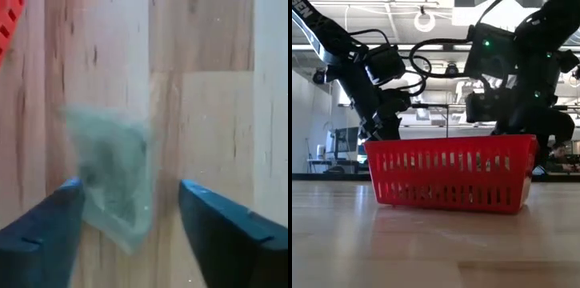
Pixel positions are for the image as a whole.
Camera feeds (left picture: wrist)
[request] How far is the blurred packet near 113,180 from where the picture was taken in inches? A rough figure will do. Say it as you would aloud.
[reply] four inches
